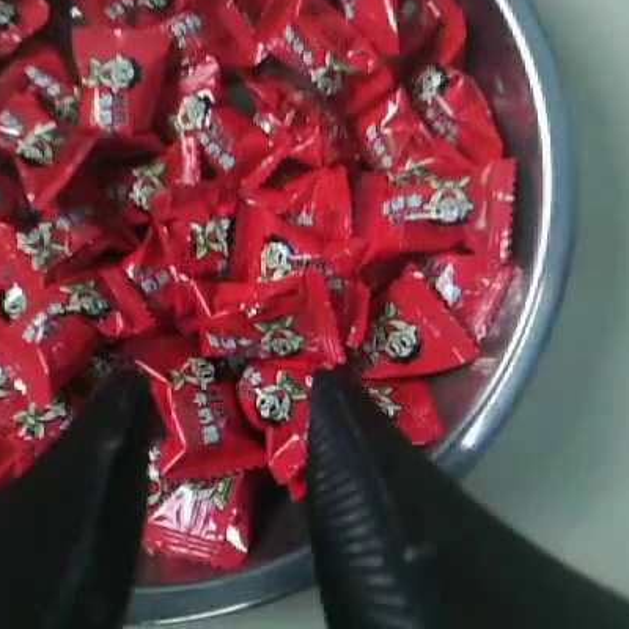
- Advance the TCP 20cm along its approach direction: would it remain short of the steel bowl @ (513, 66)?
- No.
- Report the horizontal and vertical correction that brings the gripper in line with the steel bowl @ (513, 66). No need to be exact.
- Right 8cm / up 4cm.
